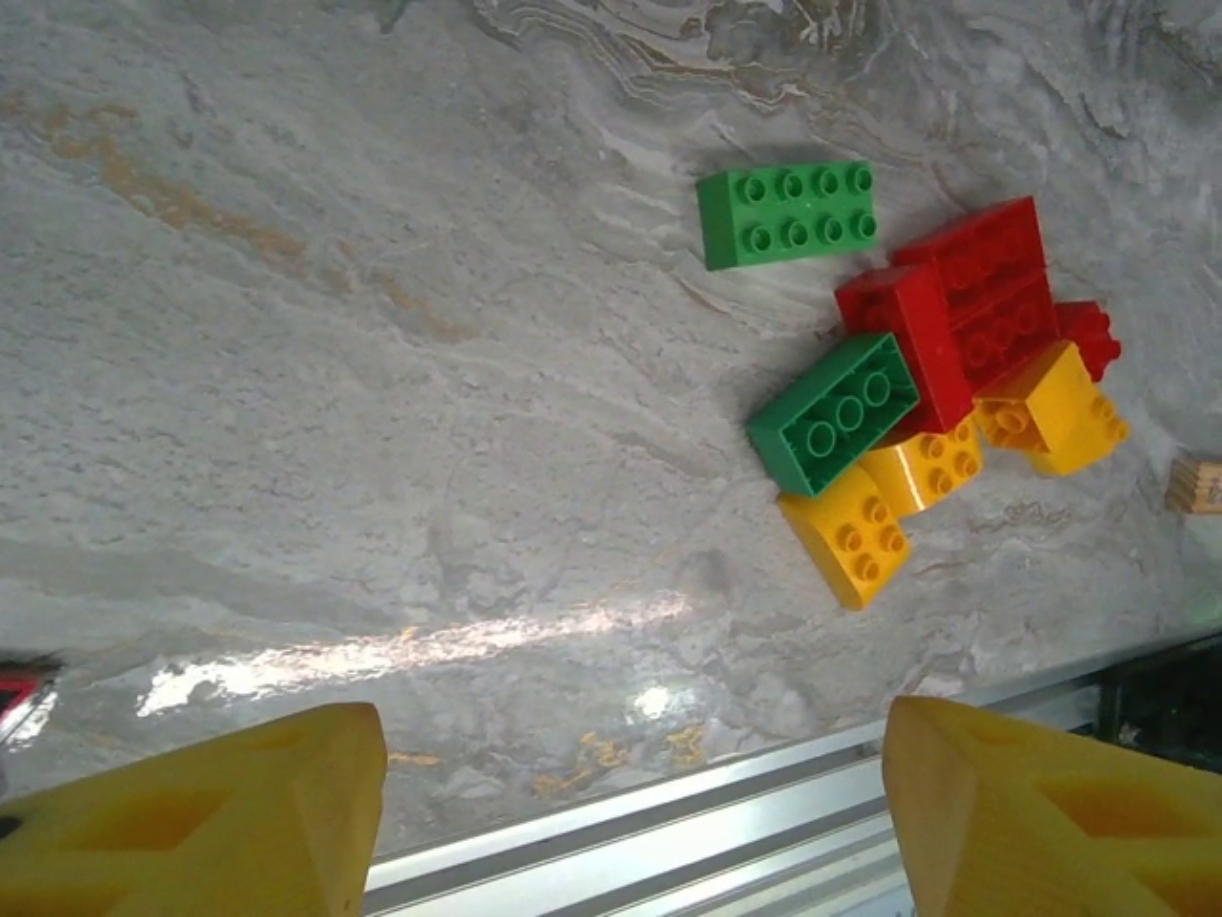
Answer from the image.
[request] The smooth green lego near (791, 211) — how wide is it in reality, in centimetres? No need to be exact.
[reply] 3 centimetres
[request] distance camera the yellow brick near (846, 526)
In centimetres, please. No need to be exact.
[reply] 29 centimetres
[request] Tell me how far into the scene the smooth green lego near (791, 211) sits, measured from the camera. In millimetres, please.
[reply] 258 millimetres
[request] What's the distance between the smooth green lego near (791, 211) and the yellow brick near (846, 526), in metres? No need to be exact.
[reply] 0.12 metres
